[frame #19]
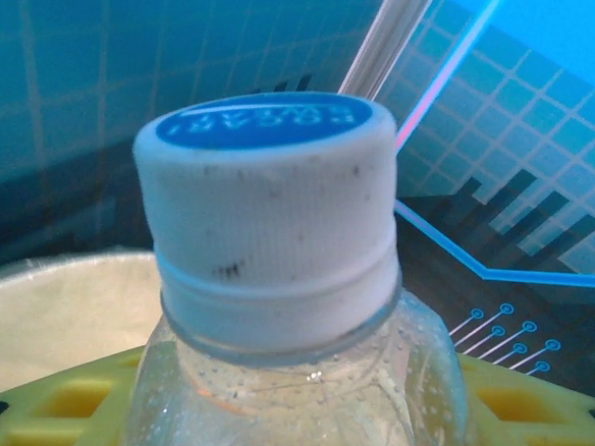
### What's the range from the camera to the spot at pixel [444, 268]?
59.1 cm

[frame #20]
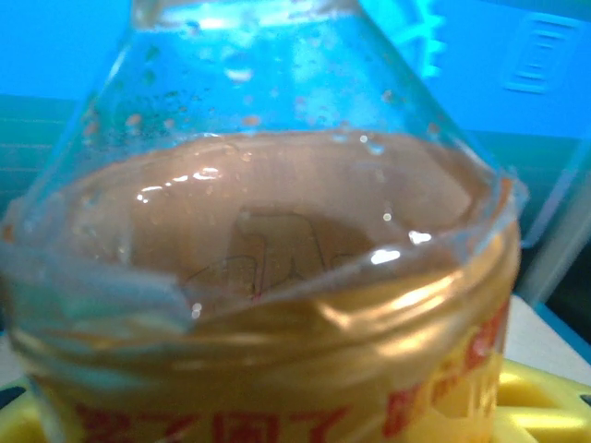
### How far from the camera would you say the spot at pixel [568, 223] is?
80.5 cm

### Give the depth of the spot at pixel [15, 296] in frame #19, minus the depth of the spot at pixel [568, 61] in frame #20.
-42.8 cm

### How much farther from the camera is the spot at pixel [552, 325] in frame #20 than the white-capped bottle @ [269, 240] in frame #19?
76.8 cm

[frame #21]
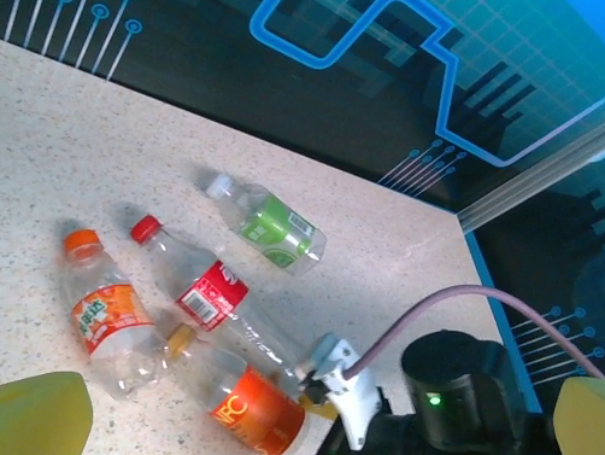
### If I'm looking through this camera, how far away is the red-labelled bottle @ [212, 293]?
45.7 cm

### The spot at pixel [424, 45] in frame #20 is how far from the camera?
53.7 cm

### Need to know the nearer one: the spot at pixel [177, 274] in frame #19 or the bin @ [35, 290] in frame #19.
The spot at pixel [177, 274] in frame #19

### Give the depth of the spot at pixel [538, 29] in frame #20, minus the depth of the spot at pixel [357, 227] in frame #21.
-19.7 cm

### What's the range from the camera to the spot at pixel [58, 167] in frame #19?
23.1 cm

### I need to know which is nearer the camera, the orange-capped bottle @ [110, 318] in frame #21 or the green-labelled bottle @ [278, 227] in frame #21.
The orange-capped bottle

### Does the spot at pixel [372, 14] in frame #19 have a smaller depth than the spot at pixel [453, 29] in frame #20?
Yep

